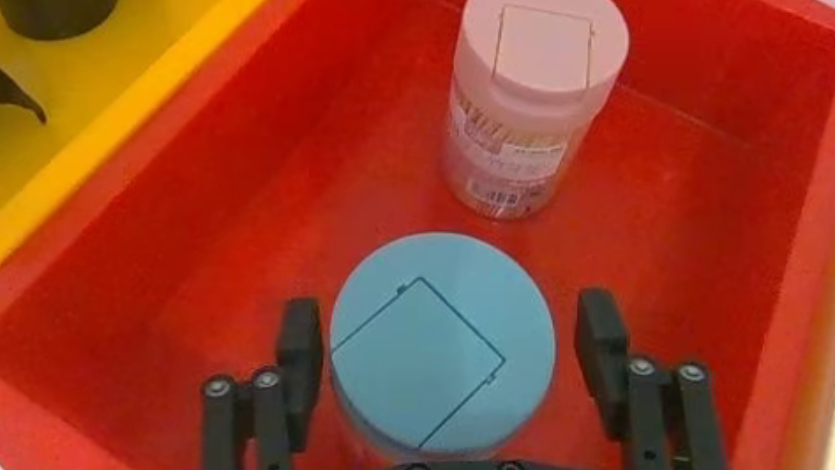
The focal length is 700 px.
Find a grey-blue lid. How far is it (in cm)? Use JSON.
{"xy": [443, 336], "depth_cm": 15.1}
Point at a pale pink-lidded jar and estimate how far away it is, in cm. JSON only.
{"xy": [542, 41], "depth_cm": 20.2}
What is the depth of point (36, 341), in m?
0.175
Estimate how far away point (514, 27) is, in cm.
20.4
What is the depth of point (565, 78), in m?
0.196
